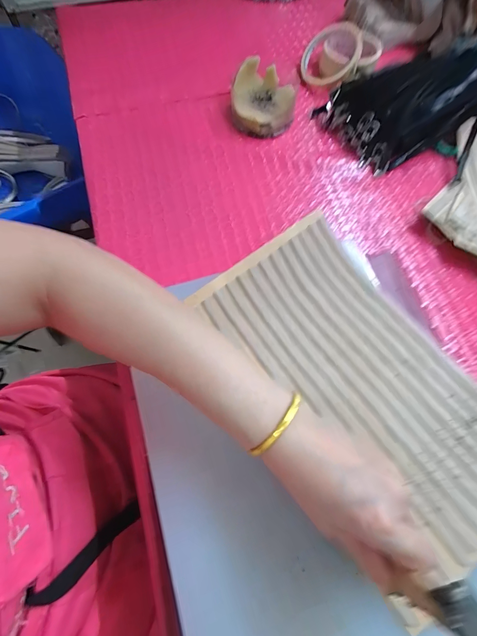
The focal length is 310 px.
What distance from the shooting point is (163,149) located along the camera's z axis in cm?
43.2

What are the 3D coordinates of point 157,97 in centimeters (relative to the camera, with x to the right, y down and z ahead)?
(-12.4, -33.7, 46.9)

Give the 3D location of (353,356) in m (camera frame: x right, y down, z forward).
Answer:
(0.109, 0.037, 0.290)

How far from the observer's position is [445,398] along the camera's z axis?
0.275m

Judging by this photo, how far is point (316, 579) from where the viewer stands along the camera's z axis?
0.741 ft

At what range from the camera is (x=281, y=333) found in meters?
0.294

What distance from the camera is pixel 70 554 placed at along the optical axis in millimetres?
288

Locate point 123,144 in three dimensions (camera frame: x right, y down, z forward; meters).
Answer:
(-0.163, -0.247, 0.435)

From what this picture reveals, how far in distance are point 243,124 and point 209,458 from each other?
438 millimetres

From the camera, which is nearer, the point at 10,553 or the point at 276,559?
the point at 10,553

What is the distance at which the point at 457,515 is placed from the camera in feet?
0.783

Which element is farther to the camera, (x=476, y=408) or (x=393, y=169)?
(x=393, y=169)

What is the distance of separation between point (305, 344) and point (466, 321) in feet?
0.674

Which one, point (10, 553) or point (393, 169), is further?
point (393, 169)

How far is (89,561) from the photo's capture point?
11.85 inches

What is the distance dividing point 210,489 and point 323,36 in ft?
2.130

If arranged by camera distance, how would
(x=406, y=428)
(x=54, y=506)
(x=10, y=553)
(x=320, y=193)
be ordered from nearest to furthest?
(x=10, y=553) → (x=406, y=428) → (x=54, y=506) → (x=320, y=193)

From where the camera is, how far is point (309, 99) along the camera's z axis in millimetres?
486

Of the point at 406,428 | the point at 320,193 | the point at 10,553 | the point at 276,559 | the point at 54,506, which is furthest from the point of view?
the point at 320,193

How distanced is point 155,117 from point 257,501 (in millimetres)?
514

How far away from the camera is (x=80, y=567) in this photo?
0.957 ft

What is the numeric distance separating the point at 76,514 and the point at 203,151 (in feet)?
1.515

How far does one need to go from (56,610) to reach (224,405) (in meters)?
0.260
